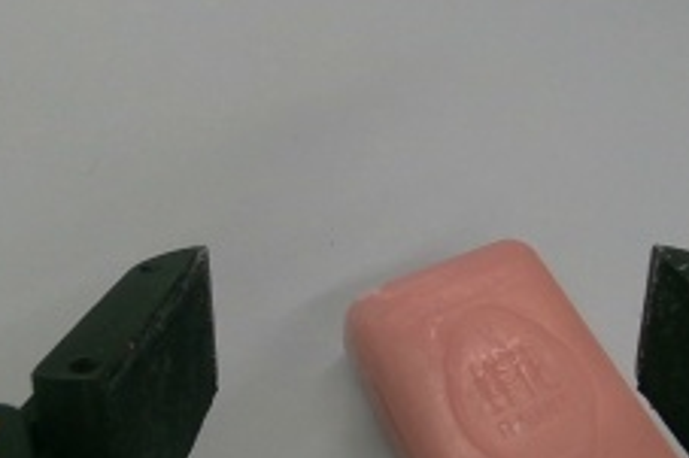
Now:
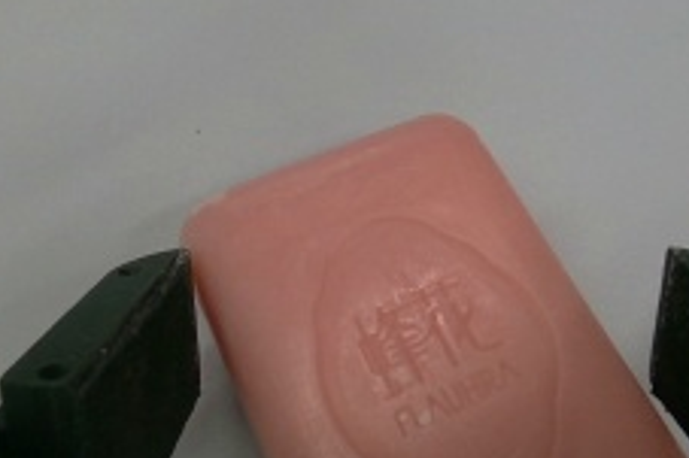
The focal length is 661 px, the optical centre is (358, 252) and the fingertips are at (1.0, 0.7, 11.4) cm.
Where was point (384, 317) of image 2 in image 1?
[487, 366]
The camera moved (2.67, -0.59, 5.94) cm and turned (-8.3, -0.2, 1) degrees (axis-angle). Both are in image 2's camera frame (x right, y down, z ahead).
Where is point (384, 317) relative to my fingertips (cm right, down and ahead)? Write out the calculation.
Match in image 1: (487, 366)
Lens distortion: small
Corrected for the turn = (487, 366) rotated by (8.3, 0.2, -1) degrees = (489, 267)
Parallax in x = 489 - 384 = 105 px
Pixels from centre = 489 - 358 = 131 px
Depth = (focal length * move right - pixels from centre * move ahead) / parallax = (661 * 2.67 - 131 * 5.94) / 105 = (1764.87 - 778.14) / 105 = 986.73 / 105 = 9.4 cm
Right of the camera = (x - centre x) * depth / focal length = (384 - 358) * 9.4 / 661 = 0.4 cm
Down from the camera = (y - centre y) * depth / focal length = (317 - 252) * 9.4 / 661 = 0.9 cm
From the fingertips = (right, down, depth) - fingertips = (0.4, 0.9, 9.4) - (1.0, 0.7, 11.4) = (-0.6, 0.2, -2.0) cm
Would closing now pinch that exact spot? yes
